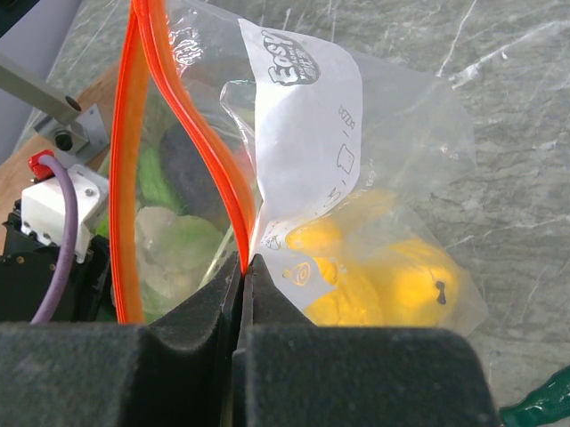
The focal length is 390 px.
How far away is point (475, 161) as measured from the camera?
35.8 cm

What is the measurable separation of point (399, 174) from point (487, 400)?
1.180 ft

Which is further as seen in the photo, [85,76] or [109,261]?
[85,76]

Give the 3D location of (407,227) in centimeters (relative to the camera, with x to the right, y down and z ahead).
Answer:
(11.1, 1.3, 36.1)

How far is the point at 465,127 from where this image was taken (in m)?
0.371

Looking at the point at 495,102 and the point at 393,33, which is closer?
the point at 495,102

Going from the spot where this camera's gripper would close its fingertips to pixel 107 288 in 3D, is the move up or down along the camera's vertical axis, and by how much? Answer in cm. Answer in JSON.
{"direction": "down", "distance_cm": 5.1}

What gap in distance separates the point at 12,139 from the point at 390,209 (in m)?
0.754

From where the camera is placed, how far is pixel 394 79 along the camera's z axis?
1.349 ft

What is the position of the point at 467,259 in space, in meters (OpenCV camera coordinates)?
(0.153, 0.039, 0.335)

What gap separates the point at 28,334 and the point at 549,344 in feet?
1.153

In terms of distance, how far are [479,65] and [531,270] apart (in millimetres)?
204

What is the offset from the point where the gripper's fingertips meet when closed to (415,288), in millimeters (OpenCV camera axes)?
(115, 40, 155)

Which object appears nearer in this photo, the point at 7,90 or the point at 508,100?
the point at 508,100

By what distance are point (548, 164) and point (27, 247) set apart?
1.441 ft

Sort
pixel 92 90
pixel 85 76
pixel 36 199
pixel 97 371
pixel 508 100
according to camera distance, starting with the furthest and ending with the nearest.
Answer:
pixel 85 76 > pixel 92 90 > pixel 508 100 > pixel 36 199 > pixel 97 371

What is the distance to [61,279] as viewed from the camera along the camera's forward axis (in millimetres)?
231

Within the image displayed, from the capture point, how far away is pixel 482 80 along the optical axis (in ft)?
1.251

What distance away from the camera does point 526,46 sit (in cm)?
37.5

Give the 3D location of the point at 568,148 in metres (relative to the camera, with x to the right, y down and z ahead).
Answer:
(0.236, -0.055, 0.334)

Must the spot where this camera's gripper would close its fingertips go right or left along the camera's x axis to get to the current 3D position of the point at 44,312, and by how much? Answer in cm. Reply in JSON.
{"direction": "left", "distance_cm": 12.7}

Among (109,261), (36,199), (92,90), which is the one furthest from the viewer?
(92,90)

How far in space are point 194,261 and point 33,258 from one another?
15.8 centimetres

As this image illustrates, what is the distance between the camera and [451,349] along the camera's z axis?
0.033 meters

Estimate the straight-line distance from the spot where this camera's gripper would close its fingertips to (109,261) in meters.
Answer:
0.226

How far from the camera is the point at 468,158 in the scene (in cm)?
36.0

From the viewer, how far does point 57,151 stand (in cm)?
59.7
